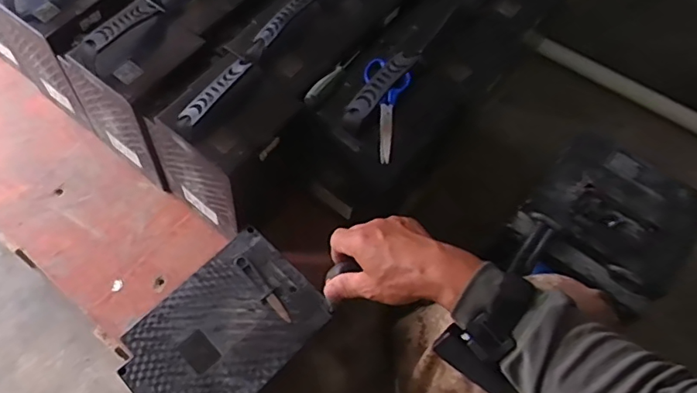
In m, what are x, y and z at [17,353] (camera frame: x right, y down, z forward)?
(-0.577, 0.276, 0.858)

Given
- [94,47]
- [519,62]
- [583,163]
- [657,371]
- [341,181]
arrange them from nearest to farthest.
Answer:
[657,371] < [94,47] < [583,163] < [341,181] < [519,62]

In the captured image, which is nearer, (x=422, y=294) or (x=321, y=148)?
(x=422, y=294)

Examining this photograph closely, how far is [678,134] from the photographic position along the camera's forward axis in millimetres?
1233

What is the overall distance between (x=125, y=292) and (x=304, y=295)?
324mm

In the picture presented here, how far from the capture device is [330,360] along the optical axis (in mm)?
912

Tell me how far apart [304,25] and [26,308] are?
2.282 ft

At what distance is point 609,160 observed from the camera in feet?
2.480

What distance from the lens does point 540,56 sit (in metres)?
1.265

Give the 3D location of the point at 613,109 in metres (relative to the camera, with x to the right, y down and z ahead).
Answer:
(0.599, -0.201, 1.309)

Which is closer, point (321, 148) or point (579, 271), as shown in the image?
point (579, 271)

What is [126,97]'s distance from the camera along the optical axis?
69.2cm

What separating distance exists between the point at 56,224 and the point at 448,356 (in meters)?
0.691

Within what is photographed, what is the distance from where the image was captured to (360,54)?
79.7 cm

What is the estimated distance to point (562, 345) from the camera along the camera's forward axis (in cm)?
46.0

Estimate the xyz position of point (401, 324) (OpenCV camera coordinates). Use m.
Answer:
(0.078, 0.197, 0.842)

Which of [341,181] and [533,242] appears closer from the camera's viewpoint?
[533,242]

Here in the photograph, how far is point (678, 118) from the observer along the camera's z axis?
1.232 meters

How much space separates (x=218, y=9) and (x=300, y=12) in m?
0.133

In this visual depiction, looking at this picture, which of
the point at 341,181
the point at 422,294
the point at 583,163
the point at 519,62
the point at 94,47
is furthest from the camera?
the point at 519,62

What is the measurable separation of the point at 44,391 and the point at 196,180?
1.521 feet

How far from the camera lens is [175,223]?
887 millimetres

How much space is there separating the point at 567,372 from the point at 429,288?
0.122 m
